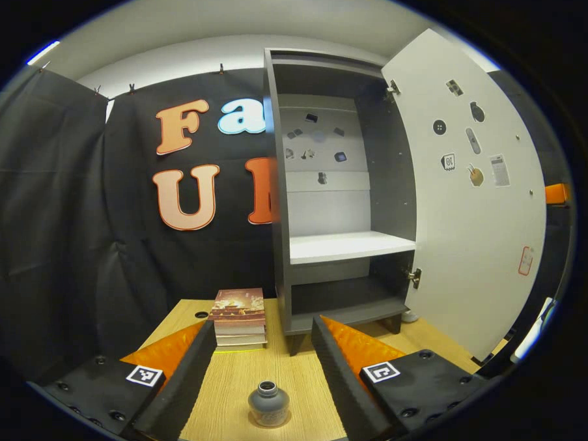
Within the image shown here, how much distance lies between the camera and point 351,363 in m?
0.080

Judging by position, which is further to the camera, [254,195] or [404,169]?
[254,195]

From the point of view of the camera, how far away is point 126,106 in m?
0.741

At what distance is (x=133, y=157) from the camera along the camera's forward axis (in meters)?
0.794

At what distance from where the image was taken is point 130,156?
0.785 meters

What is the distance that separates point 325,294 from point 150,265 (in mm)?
880

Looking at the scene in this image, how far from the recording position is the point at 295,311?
1.773 ft

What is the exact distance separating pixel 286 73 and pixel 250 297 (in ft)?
2.927

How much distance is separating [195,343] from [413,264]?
22.90 inches

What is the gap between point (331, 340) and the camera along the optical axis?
4.24 inches

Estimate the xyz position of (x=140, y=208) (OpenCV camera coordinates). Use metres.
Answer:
(-0.772, -0.078, 0.845)

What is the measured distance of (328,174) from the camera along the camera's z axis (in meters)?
0.760

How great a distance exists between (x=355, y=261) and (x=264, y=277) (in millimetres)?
434

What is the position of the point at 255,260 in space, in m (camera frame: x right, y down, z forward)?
(-0.173, 0.210, 0.922)

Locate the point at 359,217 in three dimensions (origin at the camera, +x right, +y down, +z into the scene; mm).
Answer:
(255, -16, 784)

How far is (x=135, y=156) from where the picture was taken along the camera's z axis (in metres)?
0.797

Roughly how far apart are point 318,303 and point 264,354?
0.246 m

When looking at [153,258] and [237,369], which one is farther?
[153,258]

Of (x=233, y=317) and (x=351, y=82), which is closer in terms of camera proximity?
(x=233, y=317)

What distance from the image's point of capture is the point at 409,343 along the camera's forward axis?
470mm

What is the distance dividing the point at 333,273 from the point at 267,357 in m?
0.408
